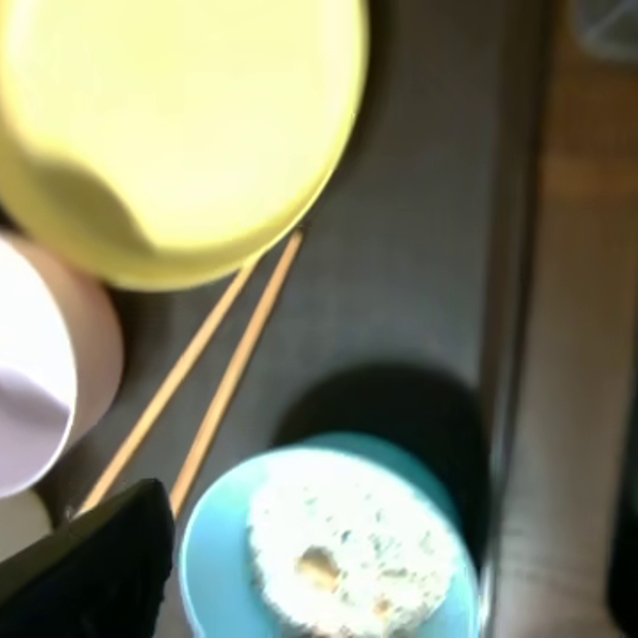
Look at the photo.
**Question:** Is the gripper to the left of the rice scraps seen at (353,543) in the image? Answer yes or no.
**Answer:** no

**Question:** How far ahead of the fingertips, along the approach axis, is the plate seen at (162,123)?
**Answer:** 19.1 centimetres

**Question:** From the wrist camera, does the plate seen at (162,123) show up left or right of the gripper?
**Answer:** left

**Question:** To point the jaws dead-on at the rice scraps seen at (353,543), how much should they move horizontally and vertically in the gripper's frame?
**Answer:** 2.3 centimetres left, 12.5 centimetres down

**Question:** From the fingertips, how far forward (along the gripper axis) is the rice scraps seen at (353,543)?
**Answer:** 11.7 centimetres

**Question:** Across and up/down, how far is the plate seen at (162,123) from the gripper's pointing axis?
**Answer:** 10.8 centimetres left, 4.4 centimetres up

